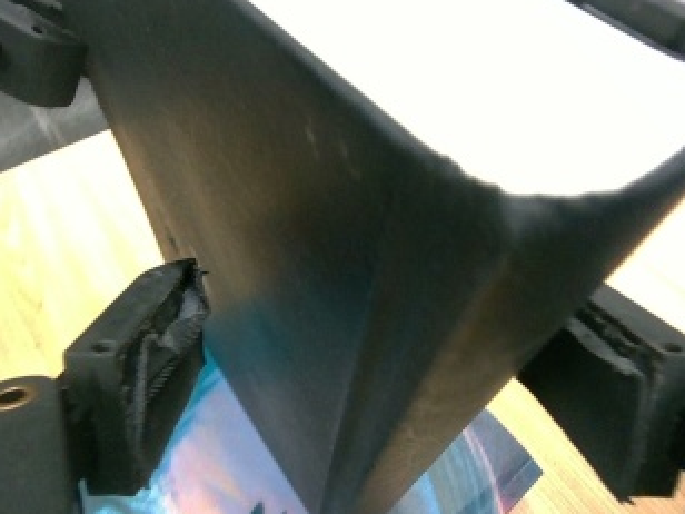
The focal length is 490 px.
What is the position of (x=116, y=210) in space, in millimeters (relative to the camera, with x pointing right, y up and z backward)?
(-166, 34, -346)

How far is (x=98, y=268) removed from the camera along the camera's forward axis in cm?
31.5

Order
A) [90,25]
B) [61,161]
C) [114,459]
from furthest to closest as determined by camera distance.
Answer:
[61,161] → [90,25] → [114,459]

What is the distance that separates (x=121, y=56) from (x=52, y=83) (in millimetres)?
29

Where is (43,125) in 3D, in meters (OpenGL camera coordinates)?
(-0.827, 0.363, -1.287)

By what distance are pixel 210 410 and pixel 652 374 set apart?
0.208m

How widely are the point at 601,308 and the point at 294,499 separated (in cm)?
18.5

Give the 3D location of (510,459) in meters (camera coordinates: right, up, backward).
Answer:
(0.078, -0.094, -0.228)

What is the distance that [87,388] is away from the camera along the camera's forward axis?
0.060 m

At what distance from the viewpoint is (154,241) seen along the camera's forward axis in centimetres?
33.0

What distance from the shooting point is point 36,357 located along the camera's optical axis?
277 millimetres

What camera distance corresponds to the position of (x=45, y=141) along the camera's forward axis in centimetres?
125.5

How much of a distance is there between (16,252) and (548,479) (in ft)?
1.174

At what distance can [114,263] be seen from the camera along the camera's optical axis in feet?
1.043

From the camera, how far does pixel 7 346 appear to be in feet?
0.919

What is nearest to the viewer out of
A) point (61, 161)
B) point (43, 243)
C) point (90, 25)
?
point (90, 25)

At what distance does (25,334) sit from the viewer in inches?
11.22

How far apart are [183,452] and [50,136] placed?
133.4 centimetres

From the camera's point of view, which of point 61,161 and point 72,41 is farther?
point 61,161

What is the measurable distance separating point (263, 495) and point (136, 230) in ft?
0.671

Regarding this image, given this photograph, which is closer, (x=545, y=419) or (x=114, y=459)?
(x=114, y=459)

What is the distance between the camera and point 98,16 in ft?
0.382
